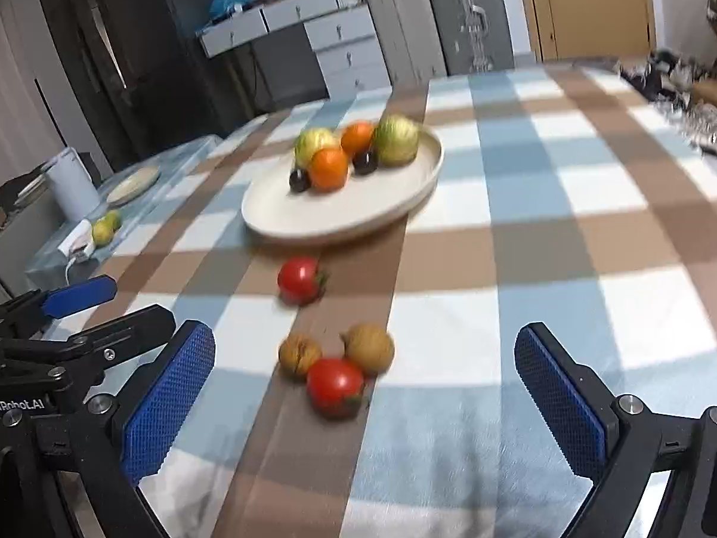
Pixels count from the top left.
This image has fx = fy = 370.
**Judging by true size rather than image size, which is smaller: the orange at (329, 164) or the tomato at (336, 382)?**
the tomato

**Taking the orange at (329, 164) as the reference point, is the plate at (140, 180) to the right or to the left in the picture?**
left

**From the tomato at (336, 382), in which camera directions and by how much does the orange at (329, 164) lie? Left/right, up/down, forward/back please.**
left by 1.9 centimetres, up by 12.9 centimetres, forward by 17.6 centimetres

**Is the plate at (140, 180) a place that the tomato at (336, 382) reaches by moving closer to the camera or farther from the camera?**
farther

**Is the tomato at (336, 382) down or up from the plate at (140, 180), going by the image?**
down

